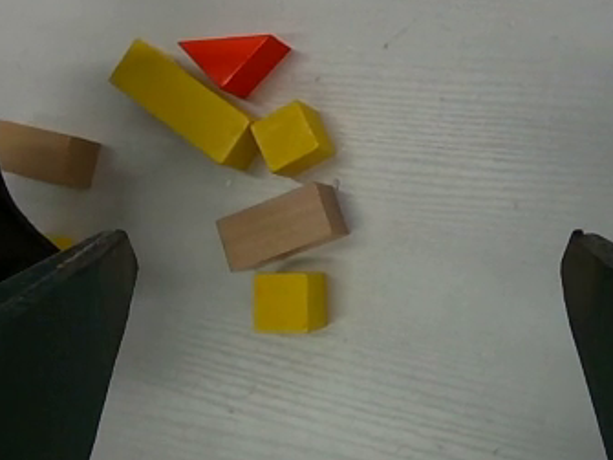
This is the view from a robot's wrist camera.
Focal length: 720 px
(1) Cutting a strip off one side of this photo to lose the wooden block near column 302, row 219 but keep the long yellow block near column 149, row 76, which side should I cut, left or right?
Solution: Right
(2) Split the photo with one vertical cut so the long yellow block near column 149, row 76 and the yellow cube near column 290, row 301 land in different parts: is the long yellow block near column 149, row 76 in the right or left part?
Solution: Left
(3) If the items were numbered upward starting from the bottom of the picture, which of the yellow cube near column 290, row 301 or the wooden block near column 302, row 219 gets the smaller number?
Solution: The yellow cube
